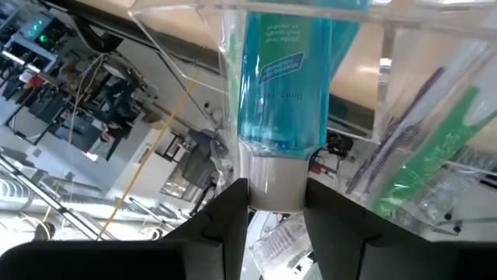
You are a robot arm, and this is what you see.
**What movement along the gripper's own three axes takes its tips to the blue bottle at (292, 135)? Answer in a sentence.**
That's 0.6 cm to the right, 2.5 cm up and 0.5 cm back.

